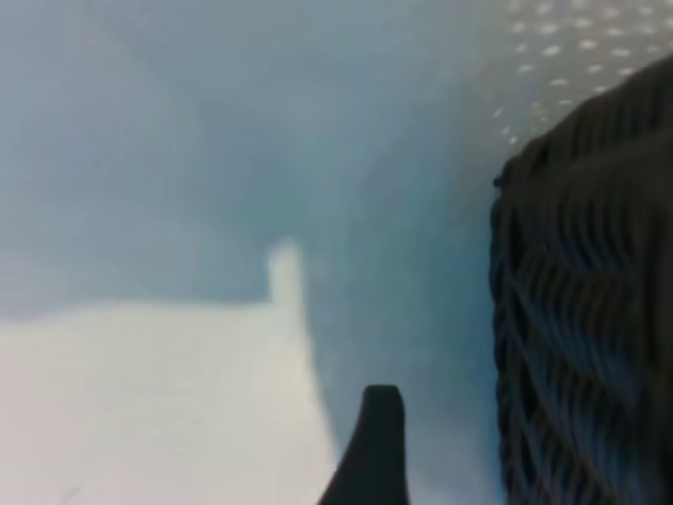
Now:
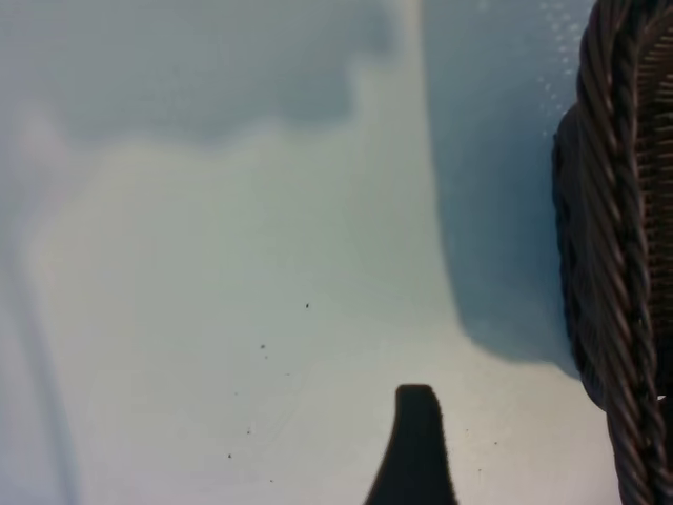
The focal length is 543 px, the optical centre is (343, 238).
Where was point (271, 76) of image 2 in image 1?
out of view
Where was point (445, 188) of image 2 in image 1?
[375, 229]
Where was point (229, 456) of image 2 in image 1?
out of view
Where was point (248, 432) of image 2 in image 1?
out of view
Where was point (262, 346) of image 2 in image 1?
out of view
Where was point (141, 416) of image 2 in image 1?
out of view
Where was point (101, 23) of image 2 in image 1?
out of view
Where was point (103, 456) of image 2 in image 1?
out of view
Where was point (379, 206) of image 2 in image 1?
[255, 263]
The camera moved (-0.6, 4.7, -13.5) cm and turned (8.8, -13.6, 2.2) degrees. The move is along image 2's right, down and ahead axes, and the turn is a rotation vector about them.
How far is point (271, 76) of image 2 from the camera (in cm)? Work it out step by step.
In image 1: out of view, so can't triangulate
Estimated depth ≈ 27.4 cm
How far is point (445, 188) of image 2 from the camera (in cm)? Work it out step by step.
In image 1: (375, 229)
Lens distortion: small
With the camera's turn undone = (375, 229) rotated by (-8.8, 13.6, -2.2) degrees = (511, 311)
Parallax in y = 311 - 188 = 123 px
Pixels from centre = 311 - 238 = 73 px
Depth = (focal length × move down - pixels from centre × move ahead) / parallax = (543 × 4.7 - 73 × (-13.5)) / 123 = (2552.1 - (-985.5)) / 123 = 3537.6 / 123 = 28.8 cm
